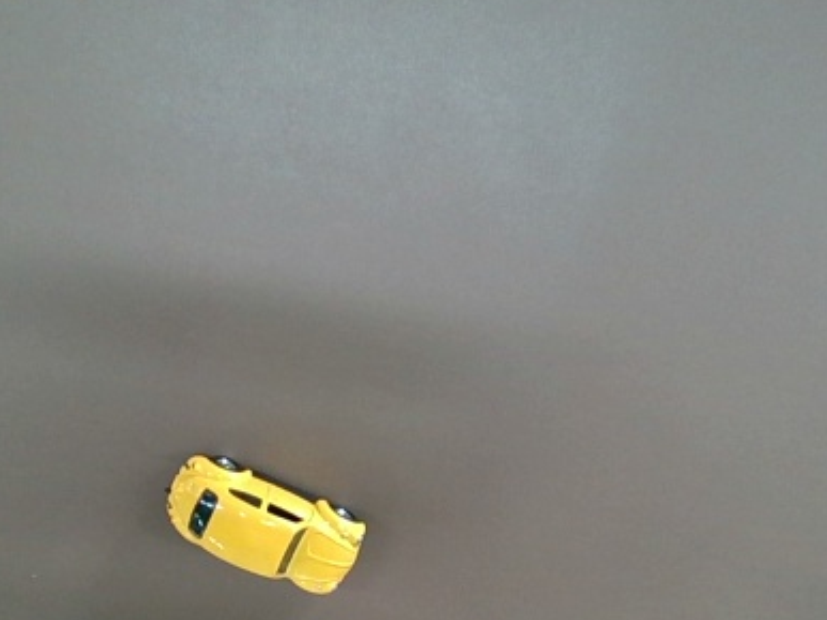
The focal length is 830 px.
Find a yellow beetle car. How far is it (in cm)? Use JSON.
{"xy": [240, 516], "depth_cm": 42.1}
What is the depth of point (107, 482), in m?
0.453
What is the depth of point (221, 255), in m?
0.419
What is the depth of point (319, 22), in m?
0.388
